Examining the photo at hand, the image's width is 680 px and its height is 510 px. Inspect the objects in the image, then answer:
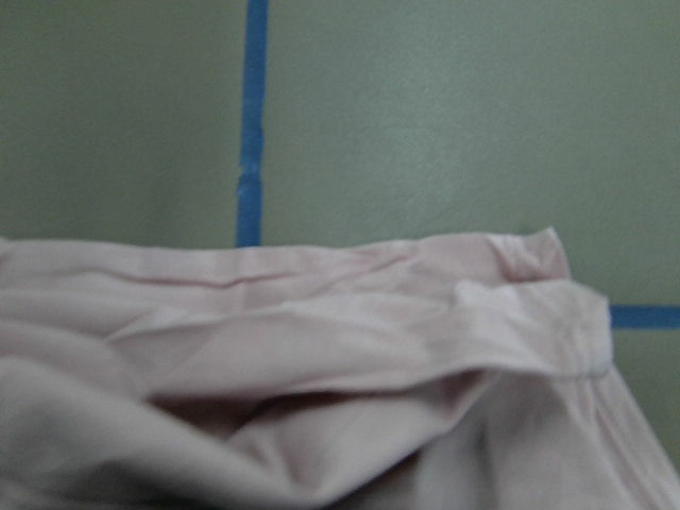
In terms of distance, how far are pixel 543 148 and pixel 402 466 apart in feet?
0.549

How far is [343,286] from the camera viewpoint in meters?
0.203

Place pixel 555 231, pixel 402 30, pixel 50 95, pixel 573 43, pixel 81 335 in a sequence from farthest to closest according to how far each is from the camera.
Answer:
pixel 573 43
pixel 402 30
pixel 555 231
pixel 50 95
pixel 81 335

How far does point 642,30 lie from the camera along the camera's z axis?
0.293 metres

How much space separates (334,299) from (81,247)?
10.0cm

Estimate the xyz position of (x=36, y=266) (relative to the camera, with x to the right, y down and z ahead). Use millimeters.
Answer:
(-114, 5, 183)

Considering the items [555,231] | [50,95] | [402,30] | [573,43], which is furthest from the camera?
[573,43]

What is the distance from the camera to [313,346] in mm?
189

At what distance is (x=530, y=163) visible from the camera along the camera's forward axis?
0.243 m

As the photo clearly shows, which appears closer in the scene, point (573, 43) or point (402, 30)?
point (402, 30)

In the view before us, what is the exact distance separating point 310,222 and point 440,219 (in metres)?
0.059

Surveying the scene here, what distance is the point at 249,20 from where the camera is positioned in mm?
240

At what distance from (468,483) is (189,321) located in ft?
0.402

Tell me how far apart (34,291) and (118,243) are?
0.034m

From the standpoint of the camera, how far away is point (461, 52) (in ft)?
0.850

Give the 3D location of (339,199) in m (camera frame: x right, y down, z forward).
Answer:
(-0.001, -0.024, 0.216)

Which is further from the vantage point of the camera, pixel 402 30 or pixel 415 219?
pixel 402 30

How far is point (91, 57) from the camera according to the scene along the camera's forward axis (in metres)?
0.218

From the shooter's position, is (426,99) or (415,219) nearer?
(415,219)

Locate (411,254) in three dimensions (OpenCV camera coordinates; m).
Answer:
(0.030, 0.000, 0.213)

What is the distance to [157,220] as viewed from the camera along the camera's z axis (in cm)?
19.8

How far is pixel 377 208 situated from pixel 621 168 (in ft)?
0.442

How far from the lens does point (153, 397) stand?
0.181 metres
